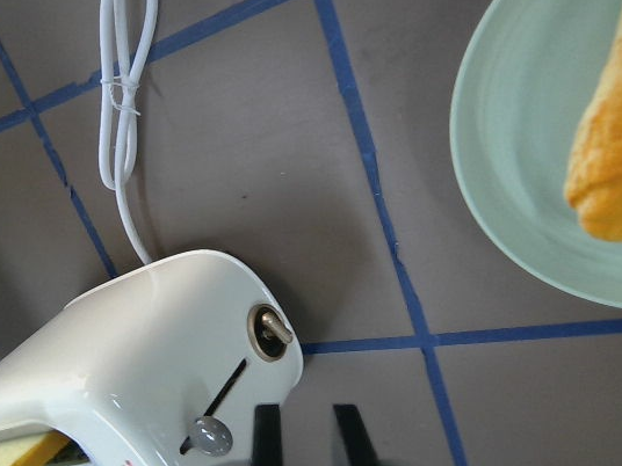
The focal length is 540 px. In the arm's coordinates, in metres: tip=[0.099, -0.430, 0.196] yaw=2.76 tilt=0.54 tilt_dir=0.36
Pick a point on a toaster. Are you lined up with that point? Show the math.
Toaster: at (152, 369)
Spot straight below the gripper: (417, 207)
Offset right in the picture ~ -0.115 m
Offset up in the picture ~ -0.065 m
Picture right, in the arm's axes = (cos(yaw), sin(yaw)) = (cos(2.76), sin(2.76)) = (-0.928, 0.372)
Picture up, in the arm's axes = (-sin(yaw), cos(yaw)) = (-0.372, -0.928)
Move = offset right * picture right + offset up * picture up = -0.115 * (-0.928, 0.372) + (-0.065) * (-0.372, -0.928) = (0.131, 0.018) m
Goal = tip + move = (0.099, -0.430) + (0.131, 0.018) = (0.230, -0.412) m
Length of the move = sqrt(0.131**2 + 0.018**2) = 0.132 m
Lined up (within 0.02 m)? 0.132 >= 0.02, so no
